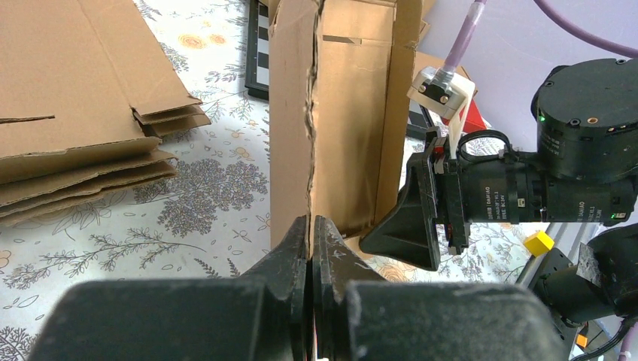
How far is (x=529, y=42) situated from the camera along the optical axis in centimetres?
60.6

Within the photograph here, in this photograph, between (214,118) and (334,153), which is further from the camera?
(214,118)

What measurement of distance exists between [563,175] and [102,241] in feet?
1.138

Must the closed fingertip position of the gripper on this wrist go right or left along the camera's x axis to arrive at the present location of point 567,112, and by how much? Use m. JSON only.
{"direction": "right", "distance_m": 0.144}

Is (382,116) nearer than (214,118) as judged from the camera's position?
Yes

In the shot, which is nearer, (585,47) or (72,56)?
(72,56)

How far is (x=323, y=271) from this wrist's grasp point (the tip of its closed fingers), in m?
0.066

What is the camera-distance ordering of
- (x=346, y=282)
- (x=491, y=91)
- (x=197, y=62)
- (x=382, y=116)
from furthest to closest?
1. (x=491, y=91)
2. (x=197, y=62)
3. (x=382, y=116)
4. (x=346, y=282)

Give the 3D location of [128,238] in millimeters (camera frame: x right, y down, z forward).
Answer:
(-160, 45, 267)

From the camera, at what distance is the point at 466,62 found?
69.4cm

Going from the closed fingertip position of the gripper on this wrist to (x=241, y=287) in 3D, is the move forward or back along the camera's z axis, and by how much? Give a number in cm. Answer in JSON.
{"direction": "back", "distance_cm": 11.5}

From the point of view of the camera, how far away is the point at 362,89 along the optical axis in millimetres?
292

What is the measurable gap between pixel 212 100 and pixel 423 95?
0.263 metres

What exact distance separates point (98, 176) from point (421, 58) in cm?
55.8

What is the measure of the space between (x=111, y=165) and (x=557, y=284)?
506mm

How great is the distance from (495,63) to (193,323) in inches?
30.39

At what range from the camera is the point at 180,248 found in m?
0.279

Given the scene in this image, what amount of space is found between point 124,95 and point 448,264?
40.8 cm

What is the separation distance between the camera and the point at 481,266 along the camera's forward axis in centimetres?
41.8

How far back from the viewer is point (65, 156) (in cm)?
20.9

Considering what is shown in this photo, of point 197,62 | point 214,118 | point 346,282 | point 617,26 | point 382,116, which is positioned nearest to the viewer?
point 346,282

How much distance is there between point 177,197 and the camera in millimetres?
306

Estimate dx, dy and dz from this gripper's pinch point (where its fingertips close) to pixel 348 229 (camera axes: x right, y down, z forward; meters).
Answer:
(0.030, 0.027, 0.177)

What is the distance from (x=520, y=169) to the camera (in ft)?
0.779

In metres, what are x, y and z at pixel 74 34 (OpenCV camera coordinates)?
(-0.265, -0.161, 0.345)

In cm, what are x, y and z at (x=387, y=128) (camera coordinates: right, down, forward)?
(6.6, -5.5, 31.9)

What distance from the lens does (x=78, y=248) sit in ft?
0.815
